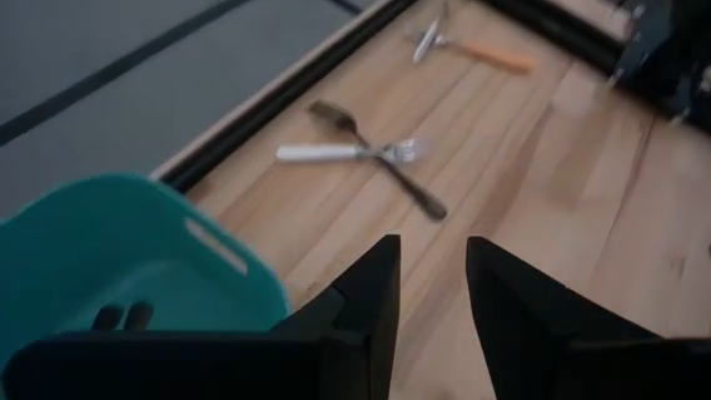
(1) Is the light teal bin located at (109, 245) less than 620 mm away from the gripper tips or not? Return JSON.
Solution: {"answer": true}
